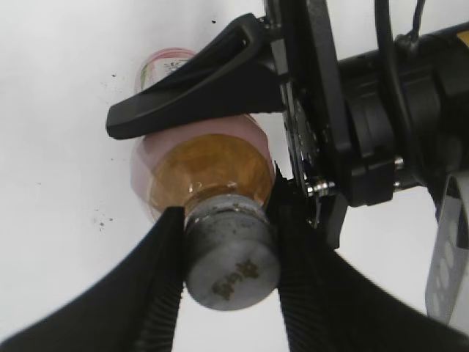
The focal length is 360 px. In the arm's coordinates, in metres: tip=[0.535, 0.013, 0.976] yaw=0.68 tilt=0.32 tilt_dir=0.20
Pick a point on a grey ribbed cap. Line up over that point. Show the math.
Grey ribbed cap: pixel (234, 265)
Spot straight below the gripper: (232, 237)
Offset right in the image ~ -0.005 m
Offset up in the image ~ 0.009 m (measured parallel to the ground, though from here the point appears below the landing spot)
Image right, in the arm's axes = (cos(yaw), sin(yaw)) = (cos(0.68), sin(0.68)) = (0.778, 0.629)
Image up, in the arm's axes = (-sin(yaw), cos(yaw)) = (-0.629, 0.778)
Move = offset right * image right + offset up * image up = -0.005 * (0.778, 0.629) + 0.009 * (-0.629, 0.778) = (-0.010, 0.004) m
New position = tip + move = (0.535, 0.013) + (-0.010, 0.004) = (0.525, 0.017) m
Length of the move = sqrt((-0.010)**2 + 0.004**2) = 0.011 m
Already lined up (within 0.02 m)? 0.011 < 0.02, so yes
